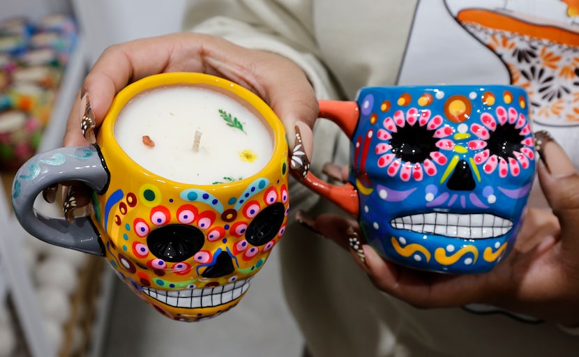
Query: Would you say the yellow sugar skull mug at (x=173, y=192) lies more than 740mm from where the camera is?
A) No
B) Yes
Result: A) No
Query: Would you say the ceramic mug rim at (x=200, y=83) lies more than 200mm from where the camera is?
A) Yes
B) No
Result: A) Yes
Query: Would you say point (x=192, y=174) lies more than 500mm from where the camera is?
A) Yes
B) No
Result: B) No
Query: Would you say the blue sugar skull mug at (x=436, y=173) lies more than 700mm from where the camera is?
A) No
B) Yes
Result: A) No
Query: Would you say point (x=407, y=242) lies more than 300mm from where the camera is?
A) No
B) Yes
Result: B) Yes
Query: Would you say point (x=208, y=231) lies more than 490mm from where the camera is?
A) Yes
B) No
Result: B) No
